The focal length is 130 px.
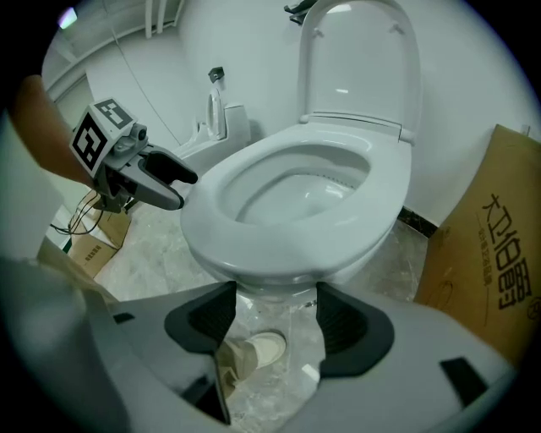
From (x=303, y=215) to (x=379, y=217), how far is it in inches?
14.52

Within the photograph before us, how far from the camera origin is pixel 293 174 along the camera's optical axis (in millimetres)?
406

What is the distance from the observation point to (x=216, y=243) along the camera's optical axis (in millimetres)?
108

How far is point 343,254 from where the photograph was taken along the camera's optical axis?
3.26 inches

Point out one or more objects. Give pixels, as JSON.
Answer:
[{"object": "lid", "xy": [358, 58]}]

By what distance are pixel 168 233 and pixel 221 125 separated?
969mm

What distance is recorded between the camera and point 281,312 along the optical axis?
43.8 cm

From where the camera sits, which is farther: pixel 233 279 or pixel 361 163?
pixel 361 163

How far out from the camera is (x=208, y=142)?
104.8 centimetres

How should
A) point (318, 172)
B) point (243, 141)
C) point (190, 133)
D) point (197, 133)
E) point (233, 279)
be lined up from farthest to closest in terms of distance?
1. point (190, 133)
2. point (197, 133)
3. point (243, 141)
4. point (318, 172)
5. point (233, 279)

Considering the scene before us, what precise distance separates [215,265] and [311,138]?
381 millimetres

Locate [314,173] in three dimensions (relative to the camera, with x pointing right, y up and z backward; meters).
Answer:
(0.150, 0.162, -0.414)

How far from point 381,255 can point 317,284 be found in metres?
0.65

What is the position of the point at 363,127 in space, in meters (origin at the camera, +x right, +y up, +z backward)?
(0.272, 0.278, -0.280)

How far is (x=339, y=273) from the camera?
8.3 cm

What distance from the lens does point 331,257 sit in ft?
0.27

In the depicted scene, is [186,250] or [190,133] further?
[190,133]

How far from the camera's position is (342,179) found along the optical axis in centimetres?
36.0
